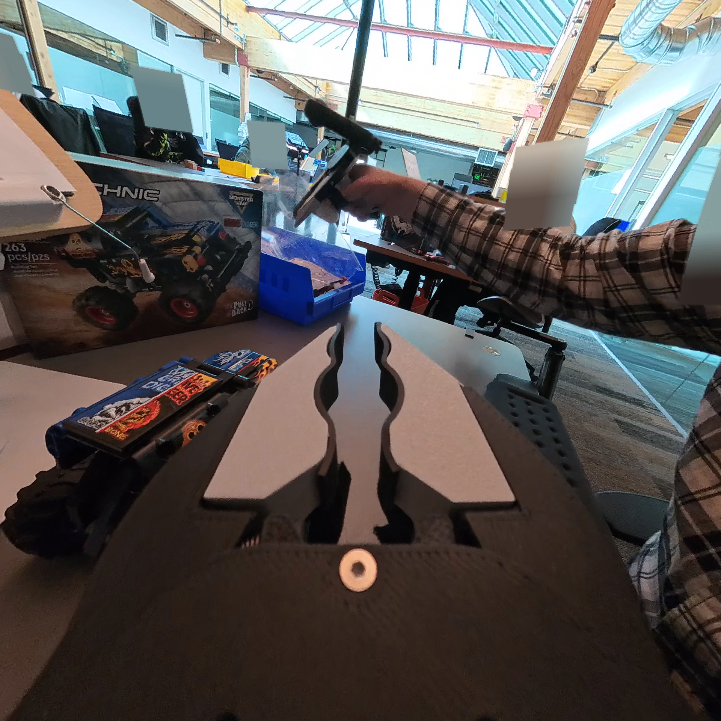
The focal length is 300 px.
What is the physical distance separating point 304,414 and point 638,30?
4773 millimetres

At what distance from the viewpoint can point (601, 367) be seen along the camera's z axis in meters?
2.683

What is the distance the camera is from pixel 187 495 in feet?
0.212

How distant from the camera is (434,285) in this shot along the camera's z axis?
254.0 centimetres

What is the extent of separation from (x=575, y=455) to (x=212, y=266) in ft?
1.648

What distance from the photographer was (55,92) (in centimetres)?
431.4

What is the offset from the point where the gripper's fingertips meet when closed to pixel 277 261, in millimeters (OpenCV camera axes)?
(-130, -139, 322)

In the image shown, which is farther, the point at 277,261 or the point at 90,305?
the point at 277,261

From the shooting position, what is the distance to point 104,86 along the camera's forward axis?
474.2 centimetres

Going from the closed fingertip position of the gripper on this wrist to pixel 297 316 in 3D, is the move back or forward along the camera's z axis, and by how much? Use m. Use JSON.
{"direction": "forward", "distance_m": 0.355}

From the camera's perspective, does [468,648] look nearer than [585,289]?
Yes

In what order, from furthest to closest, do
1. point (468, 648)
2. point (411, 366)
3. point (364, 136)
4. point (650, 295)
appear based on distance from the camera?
1. point (364, 136)
2. point (650, 295)
3. point (411, 366)
4. point (468, 648)

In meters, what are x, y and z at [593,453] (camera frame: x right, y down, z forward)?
(1.230, 0.488, 1.594)

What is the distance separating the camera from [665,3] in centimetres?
241.4

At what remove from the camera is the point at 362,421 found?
34.2 centimetres

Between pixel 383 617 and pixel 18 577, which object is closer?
pixel 383 617

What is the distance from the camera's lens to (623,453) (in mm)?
1636

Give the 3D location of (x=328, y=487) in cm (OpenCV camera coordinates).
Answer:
(-0.8, 3.1, 7.4)

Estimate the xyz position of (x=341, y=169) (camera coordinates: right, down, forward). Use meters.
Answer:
(-0.030, -0.311, 0.493)

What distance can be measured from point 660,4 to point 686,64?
1418 millimetres

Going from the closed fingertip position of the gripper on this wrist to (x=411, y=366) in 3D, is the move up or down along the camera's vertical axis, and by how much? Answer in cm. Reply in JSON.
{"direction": "down", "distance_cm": 1.7}

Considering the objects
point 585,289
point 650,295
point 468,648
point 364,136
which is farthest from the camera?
point 364,136

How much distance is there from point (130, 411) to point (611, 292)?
0.508 meters

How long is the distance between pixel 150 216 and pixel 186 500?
378 millimetres

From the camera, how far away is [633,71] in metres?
4.279

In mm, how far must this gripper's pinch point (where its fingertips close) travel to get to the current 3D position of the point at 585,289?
408

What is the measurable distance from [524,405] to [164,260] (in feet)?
1.615
